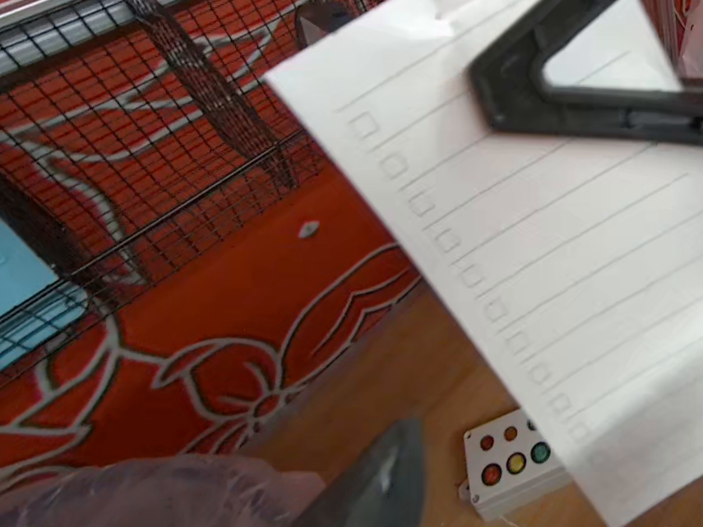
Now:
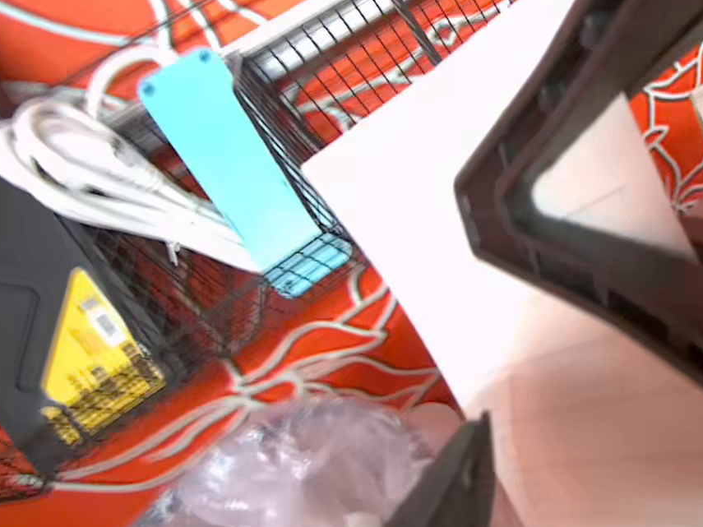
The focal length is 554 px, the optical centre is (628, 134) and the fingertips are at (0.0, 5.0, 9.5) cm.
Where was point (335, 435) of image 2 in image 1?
[108, 507]
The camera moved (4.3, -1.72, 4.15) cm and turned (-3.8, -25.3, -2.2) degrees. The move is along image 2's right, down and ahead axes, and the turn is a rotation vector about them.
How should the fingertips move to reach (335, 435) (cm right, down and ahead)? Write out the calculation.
In image 1: (108, 507)
Lens distortion: small
With the camera's turn undone = (108, 507) rotated by (3.8, 25.3, 2.2) degrees = (449, 367)
Shift in x = 449 - 335 = 114 px
Pixels from centre = 449 - 628 = -179 px
Depth = (focal length * move right - pixels from centre * move ahead) / shift = (554 * 4.3 - (-179) * 4.15) / 114 = (2382.2 - (-742.85)) / 114 = 3125.05 / 114 = 27.4 cm
Right of the camera: about -14.5 cm
Down from the camera: about 14.0 cm
Offset = (right, down, depth) - fingertips = (-14.5, 14.0, 27.4) - (0.0, 5.0, 9.5) = (-14.5, 9.0, 17.9) cm
Between the fingers? no
